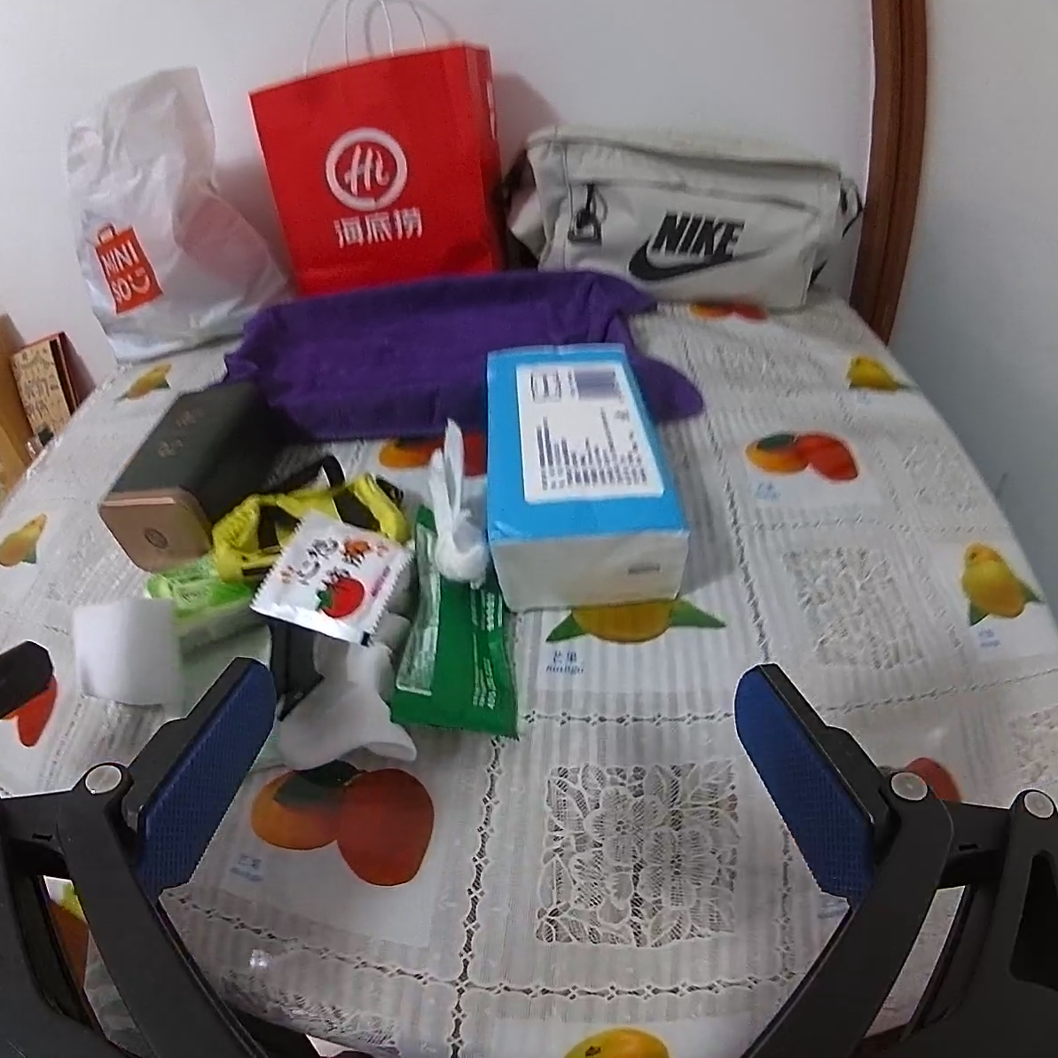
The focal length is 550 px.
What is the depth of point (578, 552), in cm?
23.7
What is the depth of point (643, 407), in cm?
28.9
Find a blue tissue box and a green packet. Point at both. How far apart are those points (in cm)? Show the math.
Blue tissue box: at (583, 507), depth ≈ 23.9 cm
Green packet: at (456, 667), depth ≈ 22.8 cm
Gap across the image ≈ 8.8 cm
Depth gap = 23.9 - 22.8 = 1.1 cm
Total distance = sqrt(gap across the image^2 + depth gap^2) = sqrt(8.8^2 + 1.1^2) = 8.9 cm
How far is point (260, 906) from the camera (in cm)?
16.6
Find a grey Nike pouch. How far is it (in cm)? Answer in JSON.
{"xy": [693, 219], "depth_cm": 44.8}
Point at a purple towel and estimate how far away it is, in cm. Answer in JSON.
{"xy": [392, 359], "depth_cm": 45.7}
